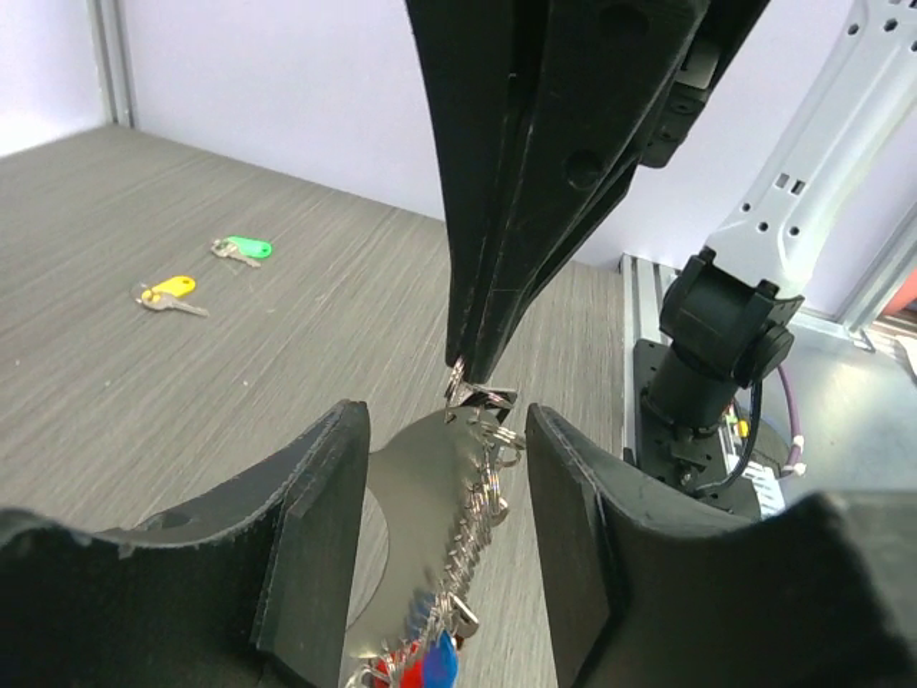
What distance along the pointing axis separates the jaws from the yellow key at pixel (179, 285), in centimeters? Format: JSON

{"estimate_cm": 27.3}

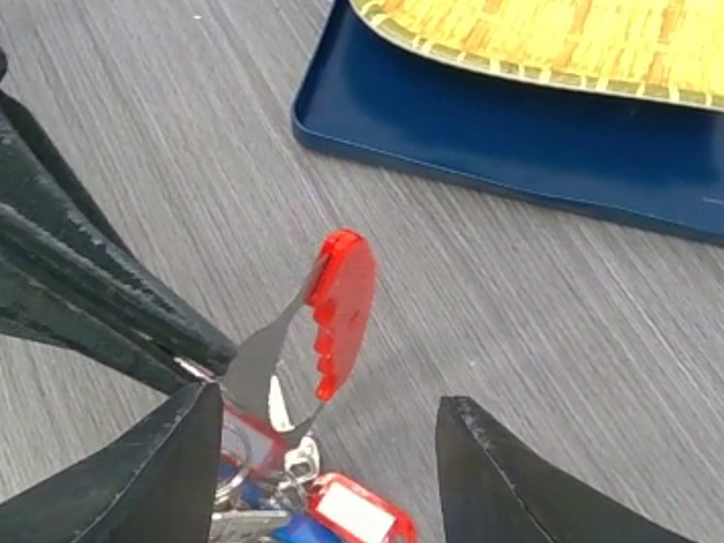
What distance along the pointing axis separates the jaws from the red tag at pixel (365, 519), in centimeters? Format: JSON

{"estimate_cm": 5.2}

